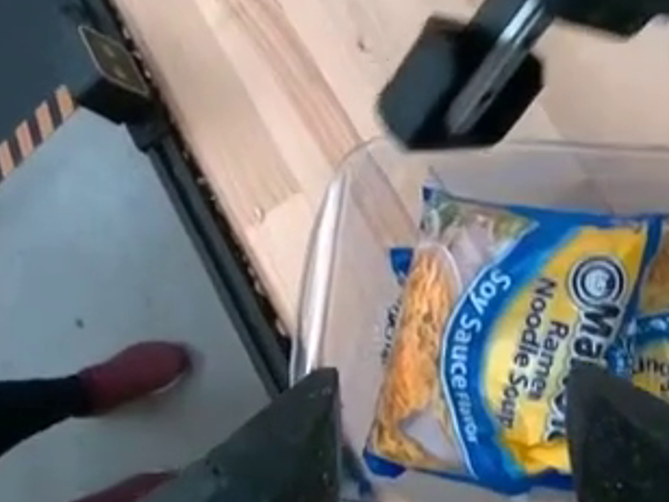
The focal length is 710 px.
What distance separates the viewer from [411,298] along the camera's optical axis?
313mm

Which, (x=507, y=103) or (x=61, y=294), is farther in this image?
(x=61, y=294)

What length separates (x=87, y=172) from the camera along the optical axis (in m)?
1.518

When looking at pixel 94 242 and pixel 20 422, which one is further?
pixel 94 242

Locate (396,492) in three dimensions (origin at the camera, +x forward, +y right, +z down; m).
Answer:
(0.362, 0.033, 0.126)

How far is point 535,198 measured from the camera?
37.0 centimetres

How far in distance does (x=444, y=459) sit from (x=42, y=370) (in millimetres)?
1374

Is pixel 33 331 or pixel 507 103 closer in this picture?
pixel 507 103

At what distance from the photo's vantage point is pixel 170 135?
46.5cm

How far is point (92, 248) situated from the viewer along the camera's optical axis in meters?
1.490

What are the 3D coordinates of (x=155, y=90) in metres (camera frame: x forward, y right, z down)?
(0.475, -0.116, -0.105)

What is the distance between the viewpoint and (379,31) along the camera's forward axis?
1.392 ft

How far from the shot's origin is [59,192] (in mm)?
1538

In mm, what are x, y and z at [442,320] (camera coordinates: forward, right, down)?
(297, 46, 30)

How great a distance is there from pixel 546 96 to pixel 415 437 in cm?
20.1

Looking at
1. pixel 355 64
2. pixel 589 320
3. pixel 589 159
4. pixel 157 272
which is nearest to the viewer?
pixel 589 320

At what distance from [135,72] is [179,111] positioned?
36 millimetres

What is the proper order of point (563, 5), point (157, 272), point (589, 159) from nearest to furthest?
point (563, 5)
point (589, 159)
point (157, 272)

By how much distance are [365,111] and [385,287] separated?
107 mm

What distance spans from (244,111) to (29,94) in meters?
1.330

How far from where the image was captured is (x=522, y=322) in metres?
0.280

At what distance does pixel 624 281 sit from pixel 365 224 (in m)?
0.167

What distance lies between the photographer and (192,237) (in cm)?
44.5
